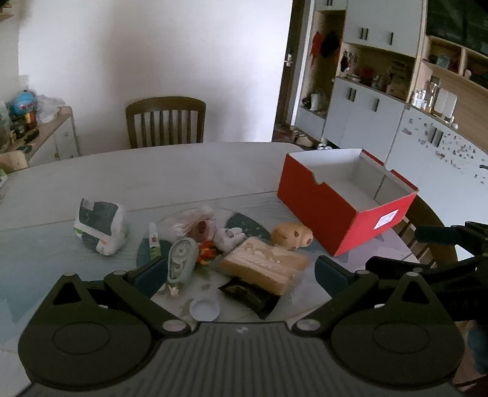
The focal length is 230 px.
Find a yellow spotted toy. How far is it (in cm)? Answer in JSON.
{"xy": [291, 237], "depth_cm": 36.9}
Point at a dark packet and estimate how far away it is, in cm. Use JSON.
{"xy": [249, 298], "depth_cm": 29.1}
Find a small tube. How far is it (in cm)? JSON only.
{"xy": [154, 241], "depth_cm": 36.3}
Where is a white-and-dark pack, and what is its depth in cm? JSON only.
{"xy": [101, 226], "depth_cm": 34.8}
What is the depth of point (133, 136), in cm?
115.4
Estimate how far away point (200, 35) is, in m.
0.978
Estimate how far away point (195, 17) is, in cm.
90.4
